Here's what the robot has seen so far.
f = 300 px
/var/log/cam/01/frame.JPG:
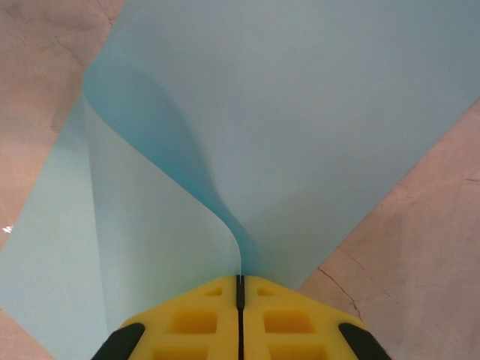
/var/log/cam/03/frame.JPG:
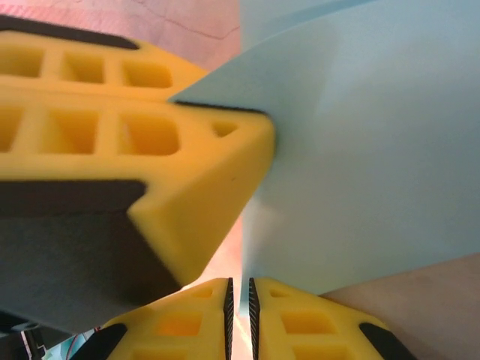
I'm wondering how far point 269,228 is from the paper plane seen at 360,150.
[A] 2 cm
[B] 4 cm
[B] 4 cm
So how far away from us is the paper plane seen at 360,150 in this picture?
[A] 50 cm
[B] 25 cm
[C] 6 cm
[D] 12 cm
[C] 6 cm
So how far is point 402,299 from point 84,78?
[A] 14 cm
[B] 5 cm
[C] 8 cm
[C] 8 cm
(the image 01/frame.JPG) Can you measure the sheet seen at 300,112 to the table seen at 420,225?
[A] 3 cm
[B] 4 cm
[B] 4 cm
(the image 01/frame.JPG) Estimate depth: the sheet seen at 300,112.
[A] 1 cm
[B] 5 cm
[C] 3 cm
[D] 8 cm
[D] 8 cm
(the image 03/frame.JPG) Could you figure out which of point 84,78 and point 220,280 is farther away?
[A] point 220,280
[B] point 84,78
[A] point 220,280
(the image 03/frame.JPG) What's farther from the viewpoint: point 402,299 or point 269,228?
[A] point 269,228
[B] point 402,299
[A] point 269,228
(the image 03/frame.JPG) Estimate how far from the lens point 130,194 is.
4 cm
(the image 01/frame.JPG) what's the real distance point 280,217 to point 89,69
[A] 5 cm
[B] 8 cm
[B] 8 cm
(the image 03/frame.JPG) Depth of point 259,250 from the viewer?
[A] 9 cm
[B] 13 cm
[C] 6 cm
[A] 9 cm
